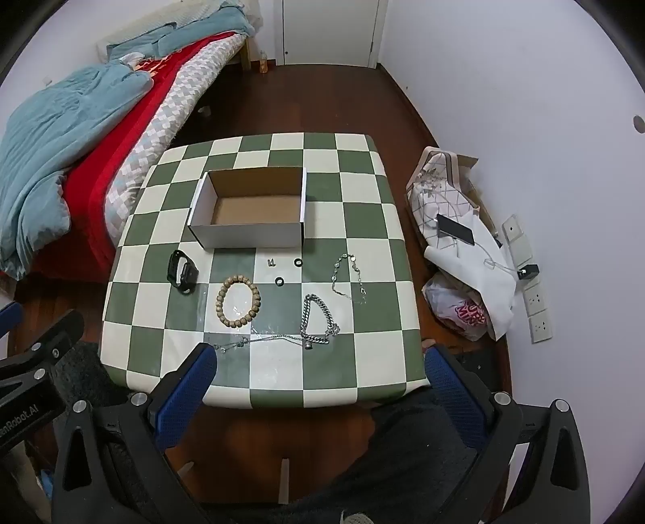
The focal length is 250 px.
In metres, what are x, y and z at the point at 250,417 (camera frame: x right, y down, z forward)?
(-0.218, 0.446, 0.659)

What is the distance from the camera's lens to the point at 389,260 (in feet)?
1.335

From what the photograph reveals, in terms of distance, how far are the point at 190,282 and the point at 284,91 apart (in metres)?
1.689

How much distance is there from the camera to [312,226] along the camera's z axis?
0.425m

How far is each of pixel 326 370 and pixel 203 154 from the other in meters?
0.534

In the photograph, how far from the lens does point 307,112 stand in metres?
1.292

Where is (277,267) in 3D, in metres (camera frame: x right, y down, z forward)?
(-0.069, -0.010, 0.392)

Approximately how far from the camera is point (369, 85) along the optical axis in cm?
153.5

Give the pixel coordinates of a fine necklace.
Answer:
(258, 341)

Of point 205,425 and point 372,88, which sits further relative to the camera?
point 372,88

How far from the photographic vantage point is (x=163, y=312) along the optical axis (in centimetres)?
34.9

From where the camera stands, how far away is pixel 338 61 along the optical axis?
1.664 metres

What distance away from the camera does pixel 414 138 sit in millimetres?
1257

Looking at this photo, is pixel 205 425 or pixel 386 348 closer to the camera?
pixel 386 348

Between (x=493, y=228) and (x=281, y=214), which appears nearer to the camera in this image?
(x=281, y=214)

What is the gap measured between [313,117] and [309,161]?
3.405 feet

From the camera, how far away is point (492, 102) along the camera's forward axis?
618 mm

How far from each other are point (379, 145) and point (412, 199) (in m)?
0.564
